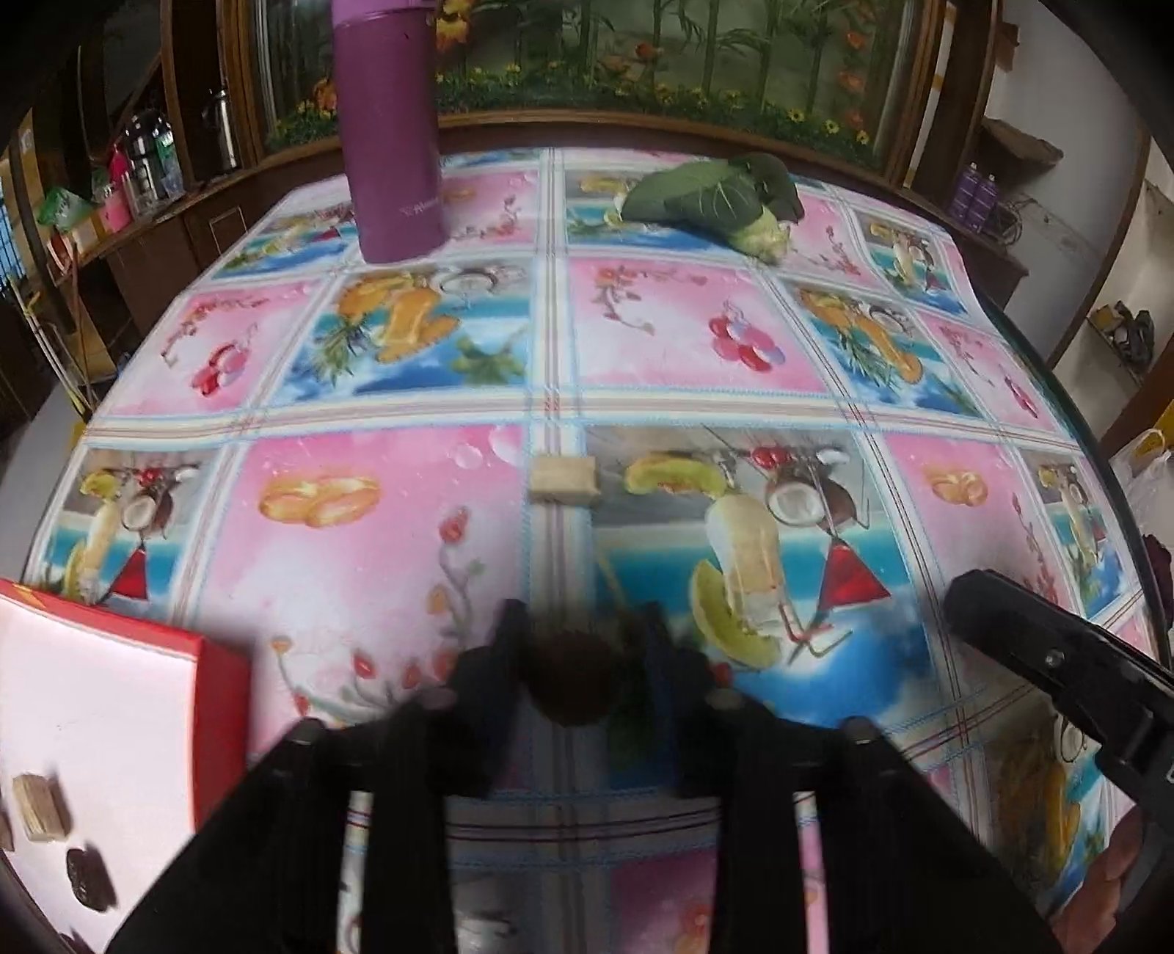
Name the side of the dark brown dried fruit at (573, 678) where the tall purple flask isn't, right or left.
right

To protect a centred gripper from the tall purple flask, on which side should a bumper pad go, left or right?
left

Suppose scene points in front of the lens get negative z values. Which object's z is the minimum of the two, the tall purple flask or the dark brown dried fruit at (573, 678)?
the tall purple flask

